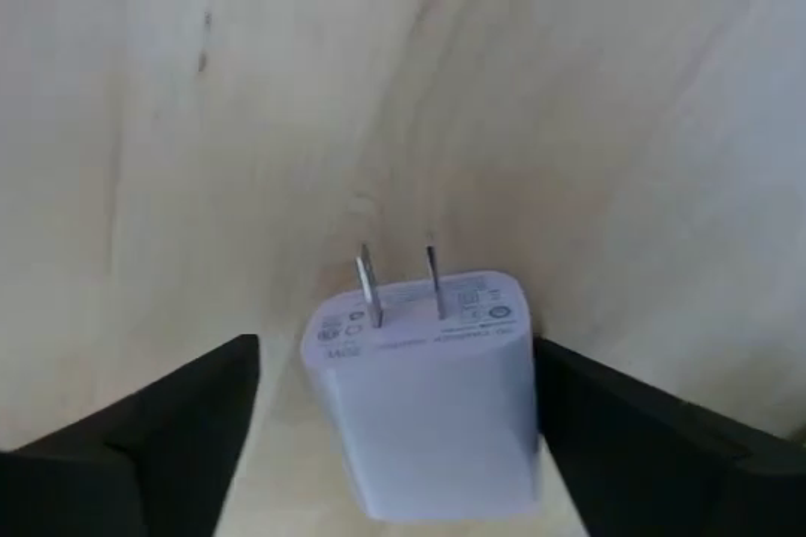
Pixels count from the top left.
### How far away does the white plug adapter located at (423, 379) sit from the point where this was shot? Measure in cm.
approximately 8.5 centimetres

### Estimate how far the white plug adapter located at (423, 379) sits to the left or right of the gripper tips. Measure in cm.
0.3 centimetres to the right

